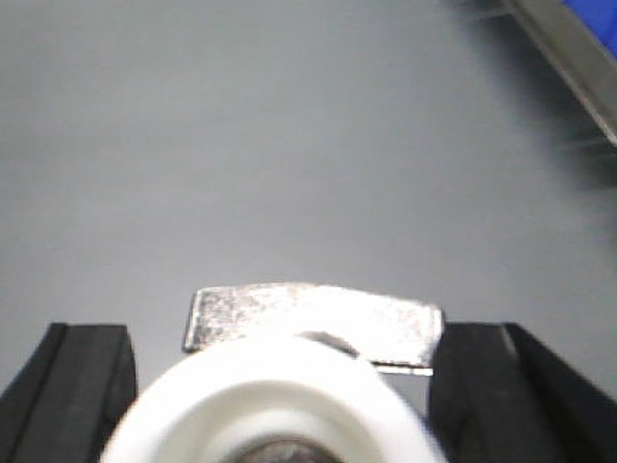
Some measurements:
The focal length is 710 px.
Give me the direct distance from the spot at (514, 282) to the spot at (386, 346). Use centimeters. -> It comes to 129.3 cm.
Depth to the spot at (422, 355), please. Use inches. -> 7.7 in or so.
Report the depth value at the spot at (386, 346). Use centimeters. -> That's 21.3 cm.
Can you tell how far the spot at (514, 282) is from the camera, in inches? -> 56.9 in or so.
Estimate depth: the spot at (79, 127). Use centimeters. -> The spot at (79, 127) sits about 159.6 cm away.
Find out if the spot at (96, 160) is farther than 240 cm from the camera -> No
